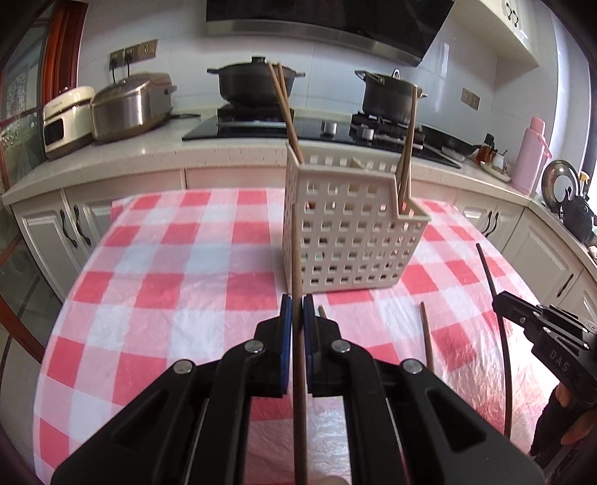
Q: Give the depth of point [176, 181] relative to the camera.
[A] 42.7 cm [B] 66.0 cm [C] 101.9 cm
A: [A] 42.7 cm
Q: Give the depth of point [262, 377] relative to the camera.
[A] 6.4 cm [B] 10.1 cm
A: [A] 6.4 cm
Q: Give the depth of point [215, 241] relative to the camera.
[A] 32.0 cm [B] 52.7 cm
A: [A] 32.0 cm
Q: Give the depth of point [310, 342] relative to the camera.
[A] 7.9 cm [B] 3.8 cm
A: [A] 7.9 cm
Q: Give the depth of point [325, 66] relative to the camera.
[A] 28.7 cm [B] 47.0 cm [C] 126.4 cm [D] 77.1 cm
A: [D] 77.1 cm
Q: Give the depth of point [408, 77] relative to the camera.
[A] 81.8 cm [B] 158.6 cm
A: [A] 81.8 cm
